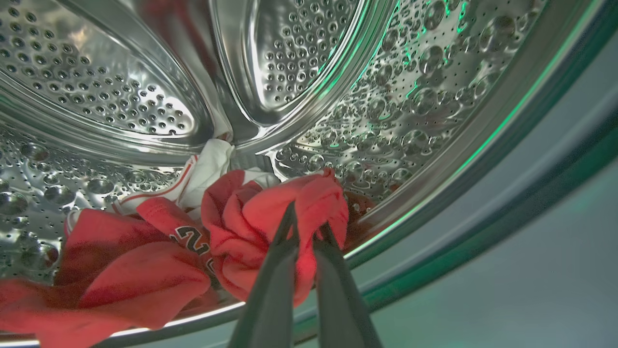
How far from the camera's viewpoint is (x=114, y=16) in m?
0.210
